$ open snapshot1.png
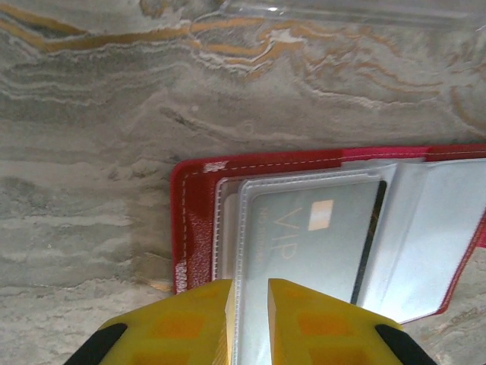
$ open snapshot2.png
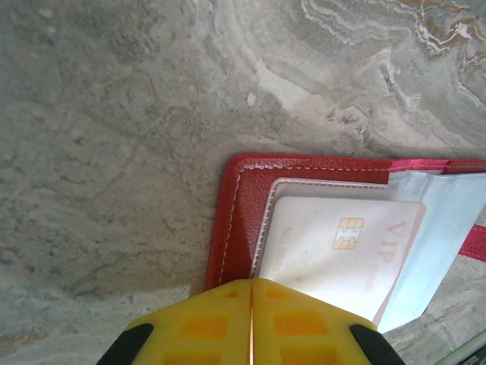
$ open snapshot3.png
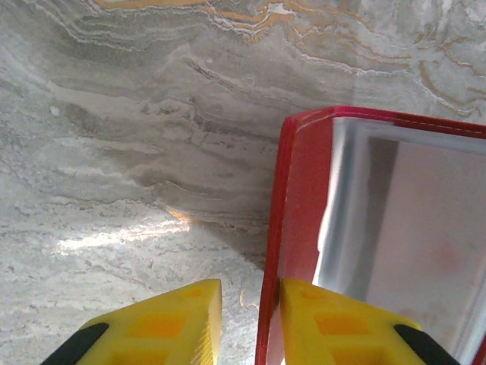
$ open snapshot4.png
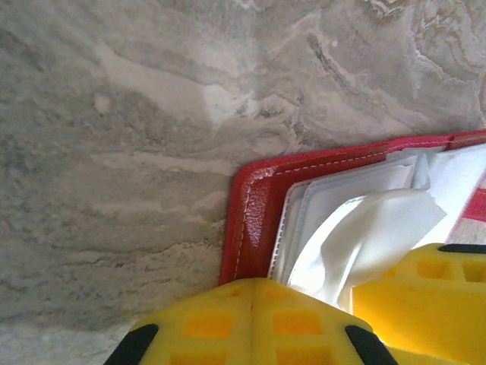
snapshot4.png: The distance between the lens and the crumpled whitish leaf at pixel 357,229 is 4 inches.
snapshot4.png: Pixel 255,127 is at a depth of 3 inches.
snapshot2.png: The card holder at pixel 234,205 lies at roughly 3 inches from the camera.
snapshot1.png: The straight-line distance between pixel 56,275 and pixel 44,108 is 2 inches.
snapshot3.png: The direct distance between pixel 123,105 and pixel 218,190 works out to 2 inches.
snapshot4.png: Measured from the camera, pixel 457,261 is 4 inches away.
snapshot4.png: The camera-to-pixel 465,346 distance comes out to 3 inches.
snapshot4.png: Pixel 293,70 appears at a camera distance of 3 inches.
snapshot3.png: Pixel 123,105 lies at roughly 4 inches from the camera.
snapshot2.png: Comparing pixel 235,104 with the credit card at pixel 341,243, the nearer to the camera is pixel 235,104.
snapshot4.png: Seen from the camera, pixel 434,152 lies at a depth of 5 inches.
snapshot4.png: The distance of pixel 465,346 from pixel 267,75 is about 3 inches.
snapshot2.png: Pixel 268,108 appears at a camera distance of 3 inches.
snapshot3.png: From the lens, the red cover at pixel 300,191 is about 4 inches away.
